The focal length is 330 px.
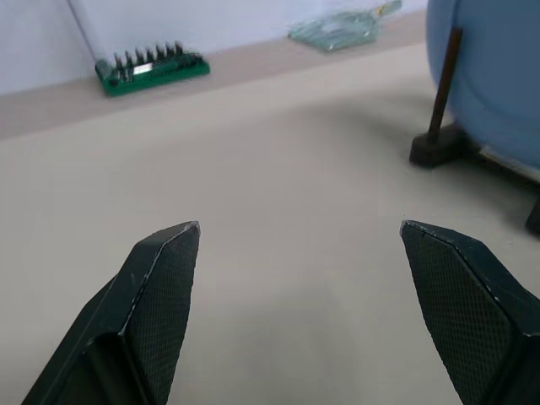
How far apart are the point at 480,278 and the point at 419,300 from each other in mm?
28

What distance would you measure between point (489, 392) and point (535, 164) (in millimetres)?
184

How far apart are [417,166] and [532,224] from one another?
0.286ft

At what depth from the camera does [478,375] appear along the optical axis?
66 millimetres

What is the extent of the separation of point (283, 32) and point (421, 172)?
0.51 meters

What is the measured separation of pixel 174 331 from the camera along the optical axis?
77 millimetres

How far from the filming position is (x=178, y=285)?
82 mm

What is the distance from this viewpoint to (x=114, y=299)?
62mm

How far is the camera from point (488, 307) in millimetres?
63

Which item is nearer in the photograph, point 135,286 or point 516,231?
point 135,286

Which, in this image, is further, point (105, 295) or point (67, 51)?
point (67, 51)

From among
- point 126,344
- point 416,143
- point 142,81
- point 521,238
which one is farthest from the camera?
point 142,81

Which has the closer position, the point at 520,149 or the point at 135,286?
the point at 135,286

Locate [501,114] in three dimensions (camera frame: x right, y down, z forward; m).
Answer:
(0.141, -0.055, 0.200)

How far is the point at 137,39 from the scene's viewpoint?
1.779 ft

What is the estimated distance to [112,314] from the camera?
60mm

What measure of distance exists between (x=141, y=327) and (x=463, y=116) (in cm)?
24.1

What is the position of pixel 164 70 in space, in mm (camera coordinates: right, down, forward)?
(-152, -194, 480)

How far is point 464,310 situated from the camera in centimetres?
7.0

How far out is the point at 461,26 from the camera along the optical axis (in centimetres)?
20.0

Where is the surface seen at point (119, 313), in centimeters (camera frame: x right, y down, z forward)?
(-2.7, 2.0, 5.9)

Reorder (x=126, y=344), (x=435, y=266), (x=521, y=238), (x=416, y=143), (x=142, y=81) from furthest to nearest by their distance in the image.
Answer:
(x=142, y=81) → (x=416, y=143) → (x=521, y=238) → (x=435, y=266) → (x=126, y=344)

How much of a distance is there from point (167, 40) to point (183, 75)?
123 mm
